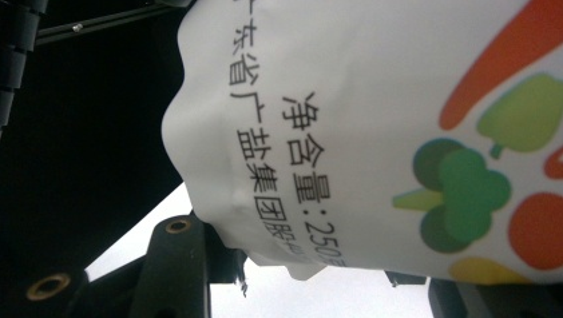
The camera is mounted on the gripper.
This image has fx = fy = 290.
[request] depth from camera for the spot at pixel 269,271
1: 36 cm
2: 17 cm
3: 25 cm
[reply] 3
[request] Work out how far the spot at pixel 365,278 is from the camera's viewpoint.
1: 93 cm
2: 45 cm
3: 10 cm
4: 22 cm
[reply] 4
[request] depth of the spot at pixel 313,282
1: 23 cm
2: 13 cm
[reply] 1
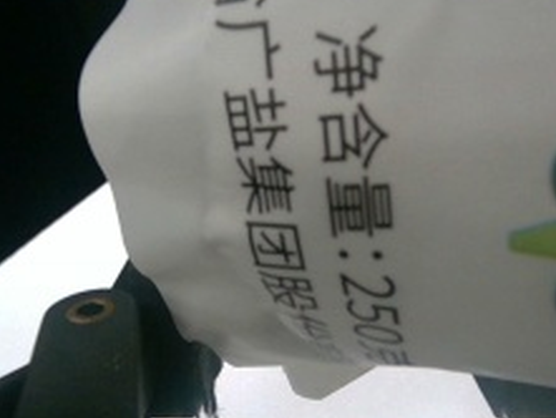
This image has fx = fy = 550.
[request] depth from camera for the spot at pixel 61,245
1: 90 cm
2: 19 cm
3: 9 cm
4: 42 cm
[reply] 4
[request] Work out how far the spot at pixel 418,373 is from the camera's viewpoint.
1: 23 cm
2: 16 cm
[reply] 1
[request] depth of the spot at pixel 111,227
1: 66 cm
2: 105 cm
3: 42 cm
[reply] 3
